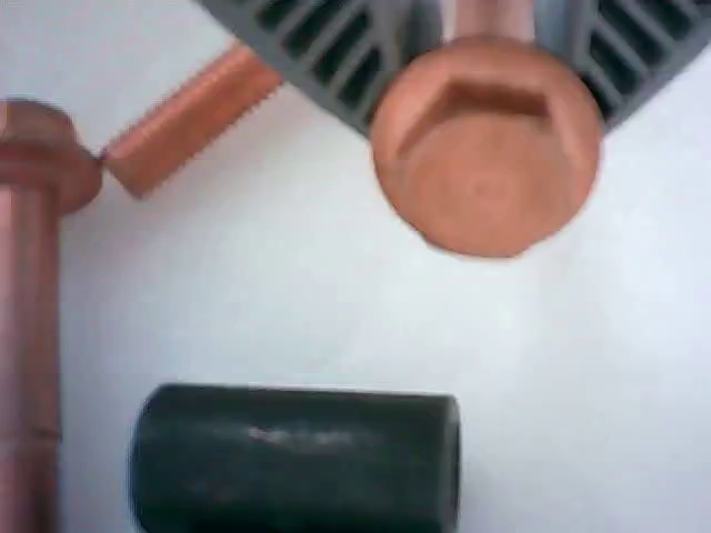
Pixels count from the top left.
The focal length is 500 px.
Along the viewing direction, how far away is pixel (132, 218)?
151 mm
